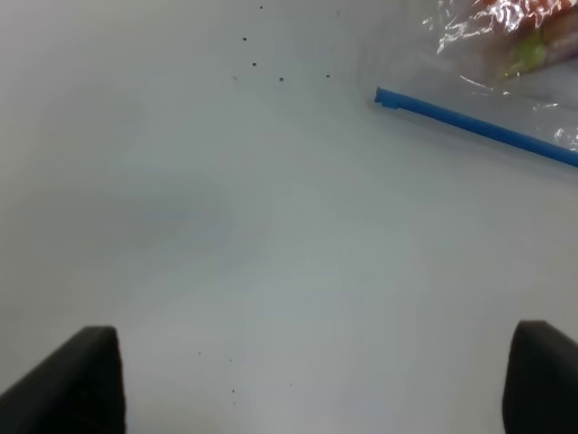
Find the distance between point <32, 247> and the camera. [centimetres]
43.6 cm.
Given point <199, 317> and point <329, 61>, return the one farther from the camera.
Point <329, 61>.
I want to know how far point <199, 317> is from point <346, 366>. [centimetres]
9.0 cm.
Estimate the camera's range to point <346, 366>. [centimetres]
38.6 cm.
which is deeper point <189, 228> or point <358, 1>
Point <358, 1>.
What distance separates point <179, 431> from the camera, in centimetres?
36.7 cm.
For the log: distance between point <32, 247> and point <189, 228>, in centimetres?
9.9 cm.
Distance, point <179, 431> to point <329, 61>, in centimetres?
28.8 cm.
